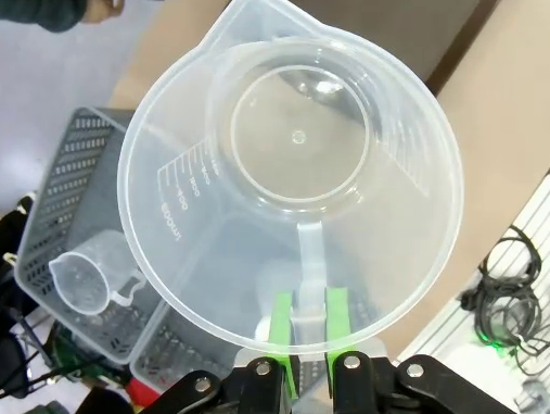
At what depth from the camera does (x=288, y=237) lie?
0.175 m

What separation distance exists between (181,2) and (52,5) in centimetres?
36.3

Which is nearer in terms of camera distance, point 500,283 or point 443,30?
point 443,30

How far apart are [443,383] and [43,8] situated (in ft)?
2.779

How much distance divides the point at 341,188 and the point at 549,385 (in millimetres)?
937

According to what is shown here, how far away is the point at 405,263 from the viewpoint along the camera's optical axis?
0.119 metres

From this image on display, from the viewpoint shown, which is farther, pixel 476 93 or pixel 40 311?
pixel 40 311

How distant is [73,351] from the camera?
1561mm

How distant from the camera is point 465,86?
47.6 centimetres

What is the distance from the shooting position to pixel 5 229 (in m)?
1.479

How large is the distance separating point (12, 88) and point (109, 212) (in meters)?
1.444

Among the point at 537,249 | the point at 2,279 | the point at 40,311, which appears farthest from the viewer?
the point at 40,311

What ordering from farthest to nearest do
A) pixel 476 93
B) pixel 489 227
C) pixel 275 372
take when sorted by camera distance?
1. pixel 489 227
2. pixel 476 93
3. pixel 275 372

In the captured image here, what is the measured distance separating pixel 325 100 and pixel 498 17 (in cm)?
45.0

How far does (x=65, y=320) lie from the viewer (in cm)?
50.8

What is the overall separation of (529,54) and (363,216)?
0.486 metres

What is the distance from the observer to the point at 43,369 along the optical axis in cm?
165.8

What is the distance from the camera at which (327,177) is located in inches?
7.29

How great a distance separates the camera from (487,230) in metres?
0.526

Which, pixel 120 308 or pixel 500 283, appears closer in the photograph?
pixel 120 308

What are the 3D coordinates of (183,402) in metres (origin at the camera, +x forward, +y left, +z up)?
(0.093, 0.024, -0.051)

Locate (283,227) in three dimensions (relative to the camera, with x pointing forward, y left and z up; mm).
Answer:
(181, -4, -9)

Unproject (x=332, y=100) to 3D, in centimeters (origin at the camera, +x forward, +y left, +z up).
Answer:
(16.9, -2.5, 4.7)
